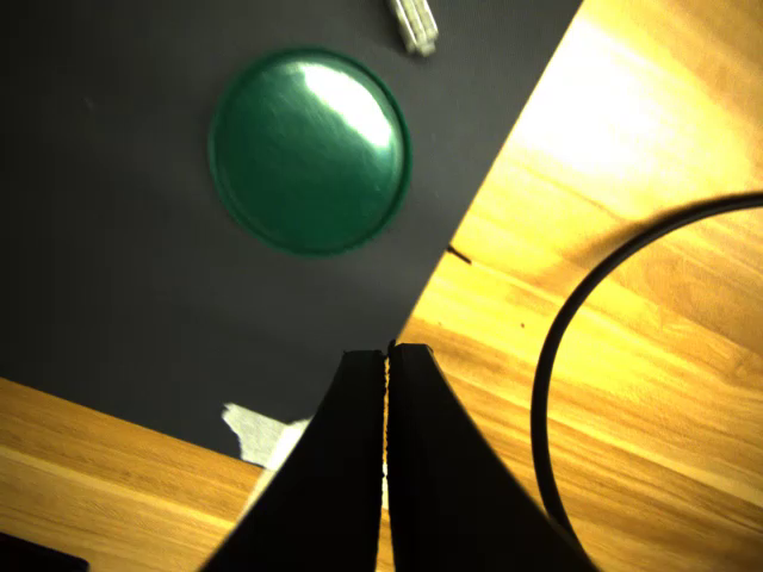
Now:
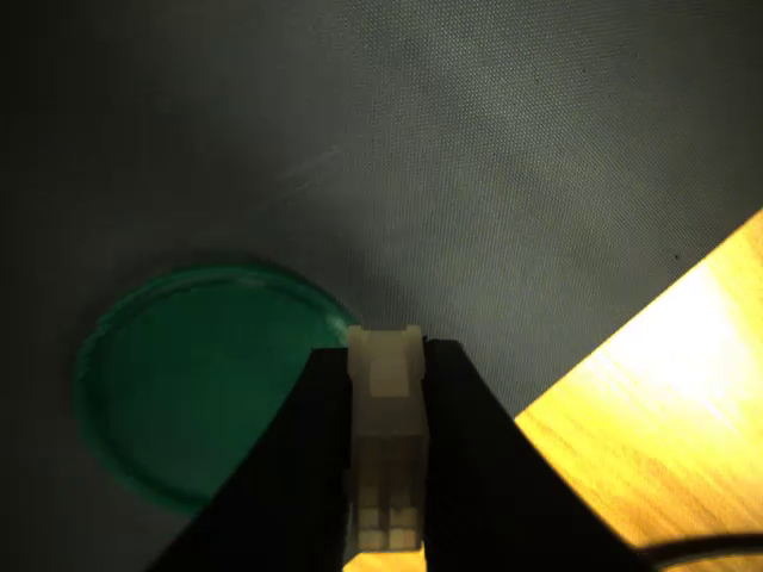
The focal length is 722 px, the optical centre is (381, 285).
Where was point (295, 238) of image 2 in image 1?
[360, 55]
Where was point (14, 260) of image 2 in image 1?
[227, 113]
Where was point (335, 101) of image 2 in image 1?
out of view
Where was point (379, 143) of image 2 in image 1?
out of view
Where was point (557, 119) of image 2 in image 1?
out of view
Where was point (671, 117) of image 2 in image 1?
out of view
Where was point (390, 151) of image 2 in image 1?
out of view
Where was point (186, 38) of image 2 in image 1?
out of view
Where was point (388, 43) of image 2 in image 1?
out of view
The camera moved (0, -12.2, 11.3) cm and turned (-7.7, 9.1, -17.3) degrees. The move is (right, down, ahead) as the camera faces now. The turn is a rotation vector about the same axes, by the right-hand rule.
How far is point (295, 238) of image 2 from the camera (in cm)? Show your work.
Match in image 1: (360, 55)
Lens distortion: small
With the camera's turn undone = (360, 55) rotated by (7.7, -9.1, 17.3) degrees = (331, -72)
Shift in y = -72 − 238 = -310 px
Pixels from centre = -72 − 285 = -357 px
Depth = (focal length × move down − pixels from centre × move ahead) / shift = (722 × (-12.2) − (-357) × 11.3) / (-310) = (-8808.4 − (-4034.1)) / (-310) = -4774.3 / (-310) = 15.4 cm
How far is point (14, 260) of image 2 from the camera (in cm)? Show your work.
Match in image 1: (227, 113)
Lens distortion: small
With the camera's turn undone = (227, 113) rotated by (7.7, -9.1, 17.3) degrees = (173, -63)
Shift in y = -63 − 260 = -323 px
Pixels from centre = -63 − 285 = -348 px
Depth = (focal length × move down − pixels from centre × move ahead) / shift = (722 × (-12.2) − (-348) × 11.3) / (-323) = (-8808.4 − (-3932.4)) / (-323) = -4876 / (-323) = 15.1 cm
